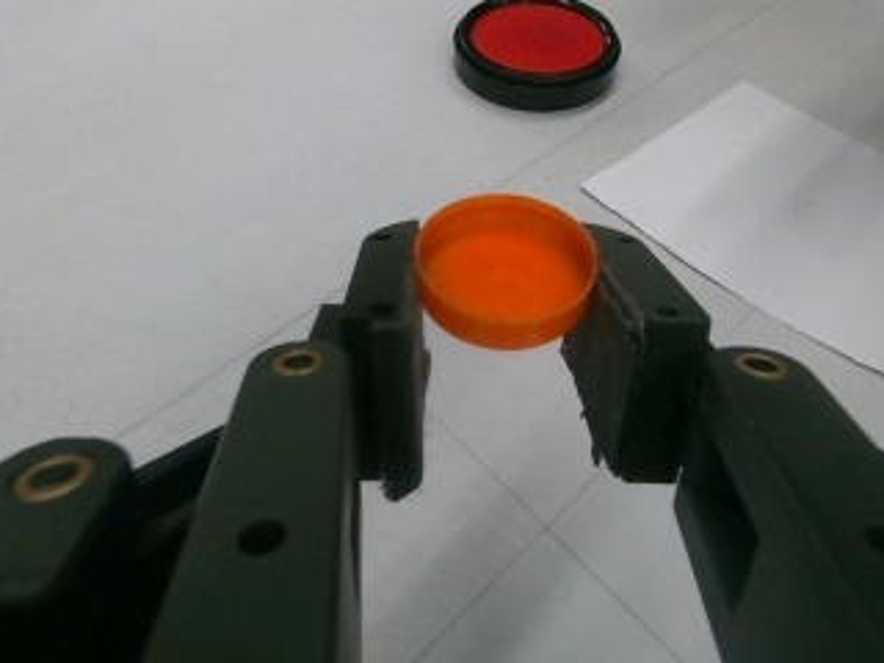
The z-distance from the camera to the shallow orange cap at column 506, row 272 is 85 millimetres.
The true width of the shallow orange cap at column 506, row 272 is 25 millimetres.
